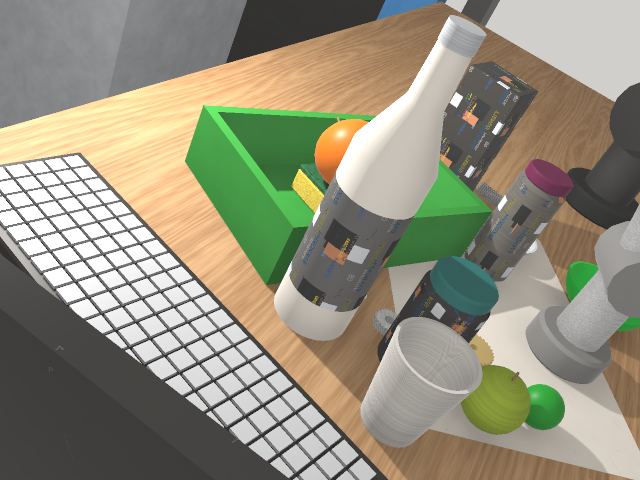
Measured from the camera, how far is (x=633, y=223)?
64.3 cm

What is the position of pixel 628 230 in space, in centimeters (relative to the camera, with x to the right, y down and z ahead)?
(30.7, -0.9, 65.0)

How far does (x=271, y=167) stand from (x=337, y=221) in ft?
0.939

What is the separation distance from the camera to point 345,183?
1.722 ft

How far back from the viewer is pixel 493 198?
3.103 ft

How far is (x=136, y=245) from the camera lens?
1.927 feet

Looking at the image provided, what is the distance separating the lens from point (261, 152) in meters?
0.784

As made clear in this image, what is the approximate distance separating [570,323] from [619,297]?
0.230 ft

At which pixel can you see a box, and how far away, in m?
[481, 119], 0.812 m

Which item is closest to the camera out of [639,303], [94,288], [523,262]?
[94,288]

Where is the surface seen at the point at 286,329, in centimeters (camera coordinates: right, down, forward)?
(-3.1, 8.2, 60.2)

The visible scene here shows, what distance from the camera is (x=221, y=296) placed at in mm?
601

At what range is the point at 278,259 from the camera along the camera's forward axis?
618mm

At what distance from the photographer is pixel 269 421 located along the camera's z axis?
0.493 metres

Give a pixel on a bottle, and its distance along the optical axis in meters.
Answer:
(374, 195), 0.512 meters

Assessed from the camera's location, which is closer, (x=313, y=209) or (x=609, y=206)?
(x=313, y=209)

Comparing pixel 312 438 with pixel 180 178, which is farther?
pixel 180 178

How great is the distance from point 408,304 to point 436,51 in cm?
22.3

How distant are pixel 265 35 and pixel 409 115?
2968 millimetres
